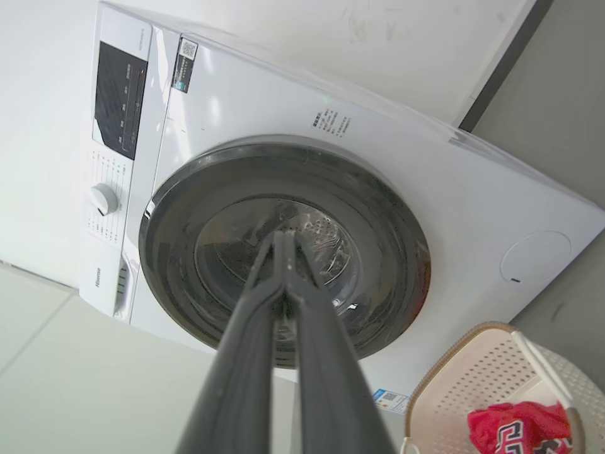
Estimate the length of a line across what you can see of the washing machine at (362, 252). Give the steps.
True size ≈ 81.3 cm
Edge pixels: (85, 141), (515, 314)
Size in pixels = √((515 - 85)² + (314 - 141)²) = 463 px
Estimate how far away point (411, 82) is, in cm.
92.9
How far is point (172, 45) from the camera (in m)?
0.41
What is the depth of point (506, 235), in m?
0.49
